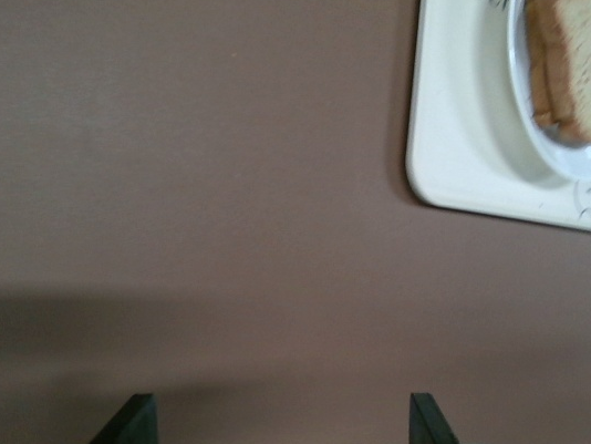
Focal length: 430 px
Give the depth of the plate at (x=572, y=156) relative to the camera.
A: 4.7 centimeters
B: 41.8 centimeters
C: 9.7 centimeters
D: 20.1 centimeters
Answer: B: 41.8 centimeters
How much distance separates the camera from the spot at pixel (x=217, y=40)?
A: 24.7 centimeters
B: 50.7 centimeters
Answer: A: 24.7 centimeters
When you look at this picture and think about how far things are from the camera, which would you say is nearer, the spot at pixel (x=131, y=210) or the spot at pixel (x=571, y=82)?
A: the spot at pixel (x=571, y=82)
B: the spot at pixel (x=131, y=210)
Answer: B: the spot at pixel (x=131, y=210)
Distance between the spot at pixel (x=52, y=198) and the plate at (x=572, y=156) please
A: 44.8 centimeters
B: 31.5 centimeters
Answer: A: 44.8 centimeters
